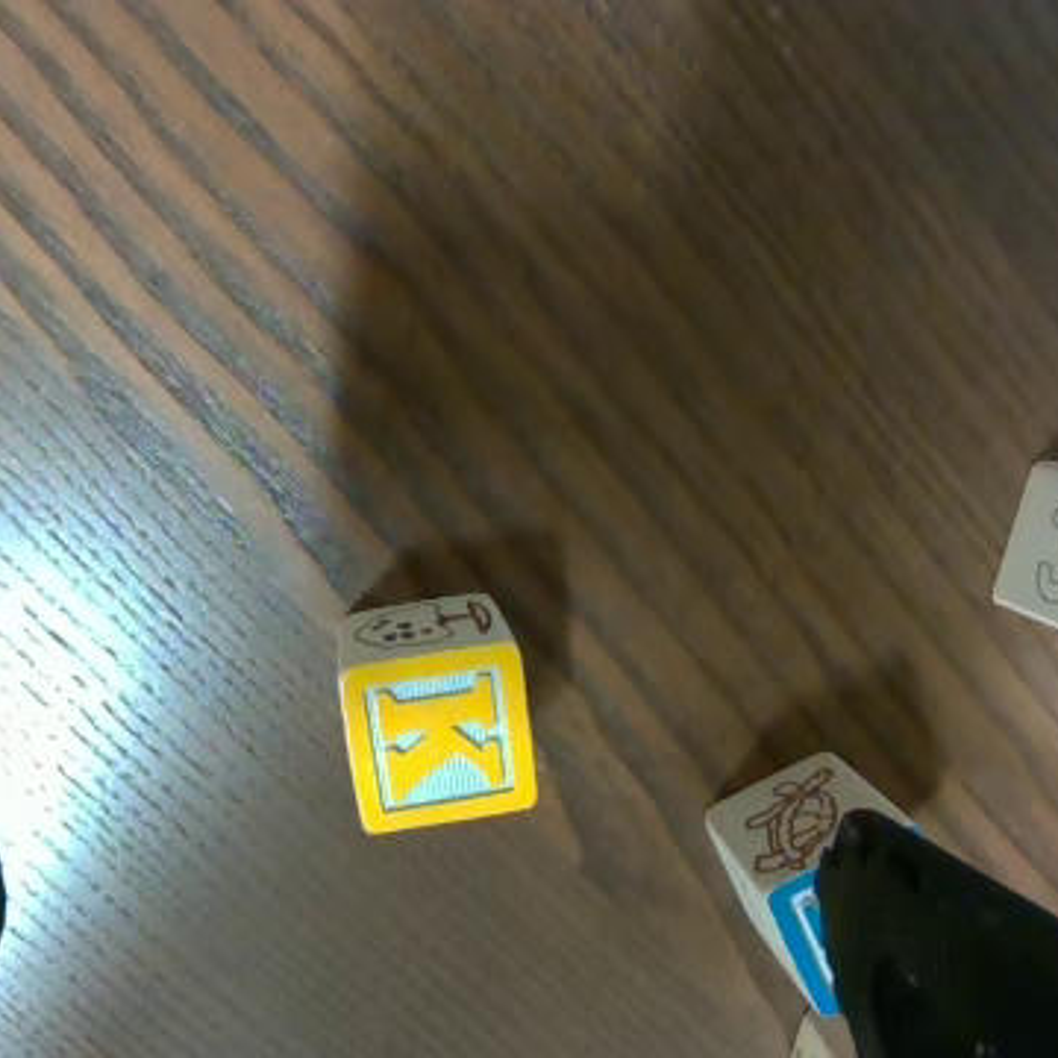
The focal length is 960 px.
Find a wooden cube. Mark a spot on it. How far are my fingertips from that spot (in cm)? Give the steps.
Where the fingertips would meet: pixel (394, 868), depth ~ 9.5 cm
Wooden cube: pixel (433, 686), depth ~ 15.4 cm
Ahead = object depth - fingertip depth = 15.4 - 9.5 = 5.9 cm
Right of the fingertips ~ 0.6 cm
Down from the fingertips ~ -0.9 cm
Total distance = sqrt(ahead**2 + right**2 + down**2) = sqrt(5.9**2 + 0.6**2 + (-0.9)**2) = 6.0 cm
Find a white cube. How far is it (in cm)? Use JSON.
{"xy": [771, 824], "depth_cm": 18.3}
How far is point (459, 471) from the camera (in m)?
0.177
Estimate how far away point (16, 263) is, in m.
0.164
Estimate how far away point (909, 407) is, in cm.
18.1
